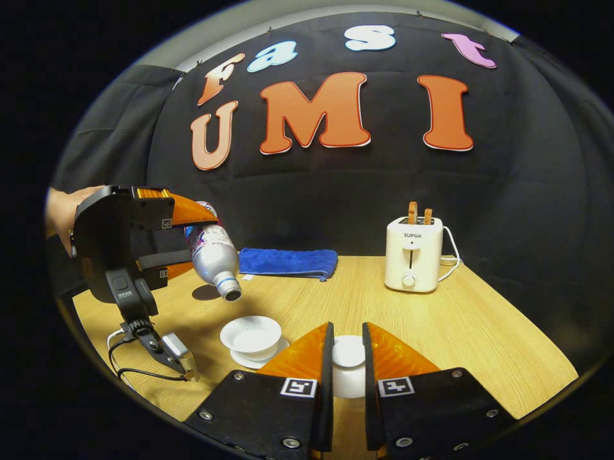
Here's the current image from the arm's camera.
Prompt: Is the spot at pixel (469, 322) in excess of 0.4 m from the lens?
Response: No.

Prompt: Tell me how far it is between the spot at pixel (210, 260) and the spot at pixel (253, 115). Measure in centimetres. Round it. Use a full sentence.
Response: A straight line from the spot at pixel (210, 260) to the spot at pixel (253, 115) would be 66 cm long.

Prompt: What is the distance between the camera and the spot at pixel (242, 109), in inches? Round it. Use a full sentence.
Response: In camera coordinates, the spot at pixel (242, 109) has a depth of 25 in.

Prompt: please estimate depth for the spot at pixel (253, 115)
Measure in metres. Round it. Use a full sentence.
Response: Along the camera's viewing axis, the spot at pixel (253, 115) is 0.62 m out.

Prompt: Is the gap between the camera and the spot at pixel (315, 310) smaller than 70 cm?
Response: Yes.

